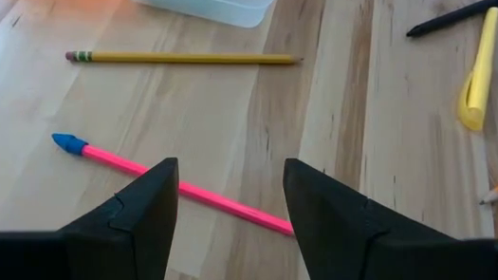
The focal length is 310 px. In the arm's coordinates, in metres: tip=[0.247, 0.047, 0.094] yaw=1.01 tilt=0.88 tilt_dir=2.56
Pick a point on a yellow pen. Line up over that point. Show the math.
Yellow pen: at (474, 93)
Going straight down, the gripper lands at: (222, 230)
Offset right in the picture ≈ 0.196 m
Offset up in the picture ≈ 0.097 m
Picture right, in the arm's axes = (cos(yaw), sin(yaw)) = (cos(1.01), sin(1.01)) = (0.532, 0.847)
Picture up, in the arm's axes = (-sin(yaw), cos(yaw)) = (-0.847, 0.532)
Move = offset right * picture right + offset up * picture up = 0.196 * (0.532, 0.847) + 0.097 * (-0.847, 0.532) = (0.022, 0.218) m
Goal = tip + move = (0.247, 0.047) + (0.022, 0.218) = (0.269, 0.265) m
Distance to move = sqrt(0.022^2 + 0.218^2) = 0.219 m
Lined up to begin with (within 0.02 m)? 0.219 >= 0.02, so no
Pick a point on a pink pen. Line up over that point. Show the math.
Pink pen: at (74, 145)
Going straight down, the gripper lands at: (222, 230)
Offset right in the picture ≈ -0.098 m
Offset up in the picture ≈ 0.052 m
Picture right, in the arm's axes = (cos(yaw), sin(yaw)) = (cos(1.01), sin(1.01)) = (0.532, 0.847)
Picture up, in the arm's axes = (-sin(yaw), cos(yaw)) = (-0.847, 0.532)
Move = offset right * picture right + offset up * picture up = -0.098 * (0.532, 0.847) + 0.052 * (-0.847, 0.532) = (-0.096, -0.055) m
Goal = tip + move = (0.247, 0.047) + (-0.096, -0.055) = (0.151, -0.008) m
Distance to move = sqrt((-0.096)^2 + (-0.055)^2) = 0.111 m
Lined up to begin with (within 0.02 m)? 0.111 >= 0.02, so no
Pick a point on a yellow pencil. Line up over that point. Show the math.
Yellow pencil: at (76, 56)
Going straight down, the gripper lands at: (222, 230)
Offset right in the picture ≈ -0.114 m
Offset up in the picture ≈ 0.130 m
Picture right, in the arm's axes = (cos(yaw), sin(yaw)) = (cos(1.01), sin(1.01)) = (0.532, 0.847)
Picture up, in the arm's axes = (-sin(yaw), cos(yaw)) = (-0.847, 0.532)
Move = offset right * picture right + offset up * picture up = -0.114 * (0.532, 0.847) + 0.130 * (-0.847, 0.532) = (-0.171, -0.027) m
Goal = tip + move = (0.247, 0.047) + (-0.171, -0.027) = (0.076, 0.020) m
Distance to move = sqrt((-0.171)^2 + (-0.027)^2) = 0.173 m
Lined up to begin with (within 0.02 m)? 0.173 >= 0.02, so no
